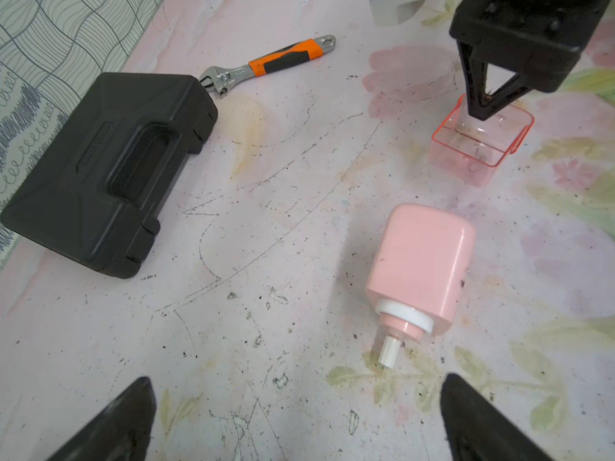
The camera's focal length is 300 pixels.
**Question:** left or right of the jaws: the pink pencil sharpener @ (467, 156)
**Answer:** Right for the pink pencil sharpener @ (467, 156).

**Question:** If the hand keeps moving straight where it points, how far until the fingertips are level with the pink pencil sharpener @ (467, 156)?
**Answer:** 21.8 centimetres more.

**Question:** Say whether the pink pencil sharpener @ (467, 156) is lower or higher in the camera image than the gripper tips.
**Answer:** In the camera image, the pink pencil sharpener @ (467, 156) appears higher than the gripper tips.

